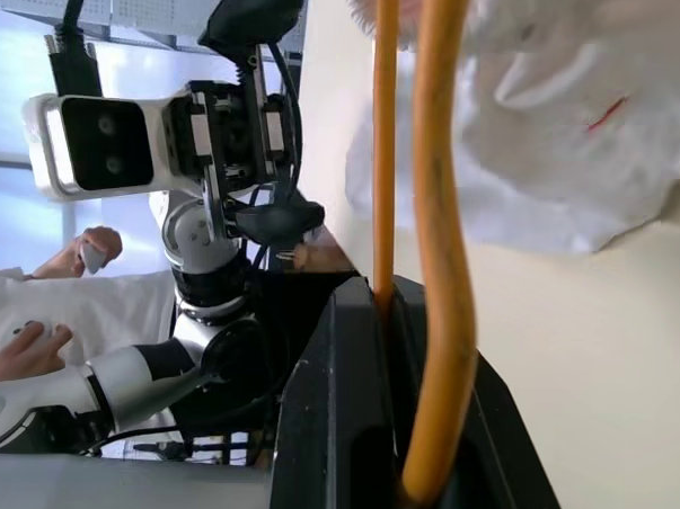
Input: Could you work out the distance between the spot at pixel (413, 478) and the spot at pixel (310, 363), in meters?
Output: 0.022 m
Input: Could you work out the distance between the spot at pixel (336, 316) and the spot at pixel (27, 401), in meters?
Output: 0.368 m
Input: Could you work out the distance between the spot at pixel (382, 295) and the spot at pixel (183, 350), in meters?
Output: 0.355 m
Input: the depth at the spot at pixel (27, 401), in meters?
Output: 0.335 m
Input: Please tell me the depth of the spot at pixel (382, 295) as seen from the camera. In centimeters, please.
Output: 8.2 cm
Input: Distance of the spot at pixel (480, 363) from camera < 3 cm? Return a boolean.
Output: false
